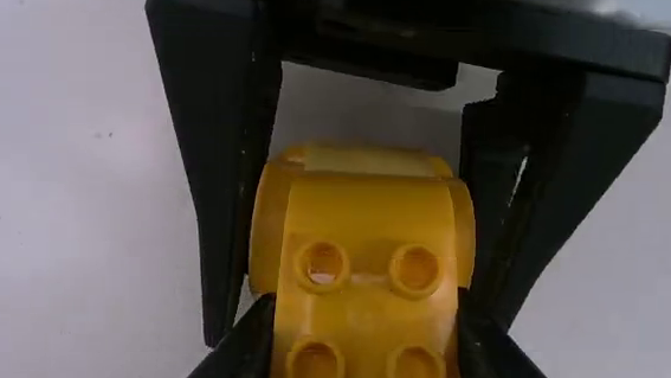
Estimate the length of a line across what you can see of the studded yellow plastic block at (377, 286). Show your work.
Physical size ≈ 4.4 cm
Opposite edges: (252, 286), (466, 286)
Size in the image = 466 - 252 = 214 px
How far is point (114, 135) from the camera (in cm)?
14.7
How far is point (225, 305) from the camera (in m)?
0.104
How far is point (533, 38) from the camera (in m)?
0.084
